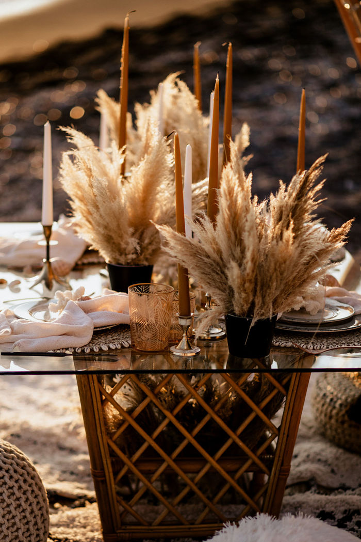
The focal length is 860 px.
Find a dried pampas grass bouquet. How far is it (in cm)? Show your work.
Pixel: (259, 244)
Endpoints: (194, 277), (351, 221)
Size in pixels = √((351 - 194)² + (277 - 221)²) = 167 px
True size ≈ 26.3 cm
Distance from the camera = focal length × true size / size in pixels = 860 × 26.3 / 167 = 135.4 cm
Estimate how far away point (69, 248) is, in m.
1.99
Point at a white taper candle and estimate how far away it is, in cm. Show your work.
Pixel: (47, 178)
Endpoints: (46, 225), (47, 121)
Size in pixels = √((47 - 46)² + (225 - 121)²) = 104 px
True size ≈ 21.1 cm
Distance from the camera = focal length × true size / size in pixels = 860 × 21.1 / 104 = 174.5 cm
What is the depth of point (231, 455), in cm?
165.2
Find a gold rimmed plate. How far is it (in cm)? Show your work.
Pixel: (43, 312)
Endpoints: (10, 306), (117, 325)
Size in pixels = √((117 - 10)² + (325 - 306)²) = 109 px
True size ≈ 19.6 cm
Distance from the camera = focal length × true size / size in pixels = 860 × 19.6 / 109 = 154.6 cm
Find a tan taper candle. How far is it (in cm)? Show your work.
Pixel: (181, 229)
Endpoints: (176, 132), (185, 314)
Size in pixels = √((185 - 176)² + (314 - 132)²) = 182 px
True size ≈ 29.5 cm
Distance from the camera = focal length × true size / size in pixels = 860 × 29.5 / 182 = 139.4 cm
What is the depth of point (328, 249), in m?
1.37
